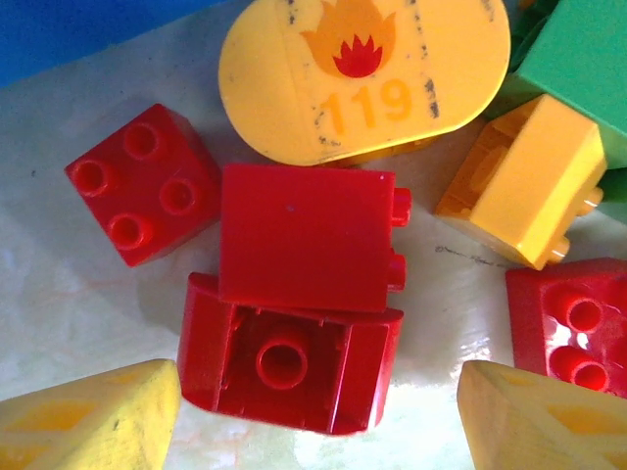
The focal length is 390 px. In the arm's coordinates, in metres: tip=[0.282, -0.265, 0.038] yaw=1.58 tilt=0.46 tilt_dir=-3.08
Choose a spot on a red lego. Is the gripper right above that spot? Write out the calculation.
Red lego: at (304, 369)
Where the gripper would land: (318, 348)
Gap right in the image ~ -0.003 m
Gap up in the image ~ -0.005 m
Image right, in the arm's axes = (cos(yaw), sin(yaw)) = (cos(1.58), sin(1.58)) = (-0.009, 1.000)
Image up, in the arm's axes = (-sin(yaw), cos(yaw)) = (-1.000, -0.009)
Move = gap right * image right + gap up * image up = -0.003 * (-0.009, 1.000) + (-0.005) * (-1.000, -0.009) = (0.005, -0.003) m
Target = tip + move = (0.282, -0.265) + (0.005, -0.003) = (0.287, -0.268) m
Distance to move = sqrt(0.005**2 + (-0.003)**2) = 0.006 m
Lined up (within 0.02 m)? 0.006 < 0.02, so yes
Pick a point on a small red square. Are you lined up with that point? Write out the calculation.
Small red square: at (308, 230)
Where the gripper would land: (318, 348)
Gap right in the image ~ -0.003 m
Gap up in the image ~ 0.031 m
Image right, in the arm's axes = (cos(yaw), sin(yaw)) = (cos(1.58), sin(1.58)) = (-0.009, 1.000)
Image up, in the arm's axes = (-sin(yaw), cos(yaw)) = (-1.000, -0.009)
Move = gap right * image right + gap up * image up = -0.003 * (-0.009, 1.000) + 0.031 * (-1.000, -0.009) = (-0.031, -0.003) m
Target = tip + move = (0.282, -0.265) + (-0.031, -0.003) = (0.251, -0.268) m
Distance to move = sqrt((-0.031)**2 + (-0.003)**2) = 0.031 m
Lined up (within 0.02 m)? 0.031 >= 0.02, so no
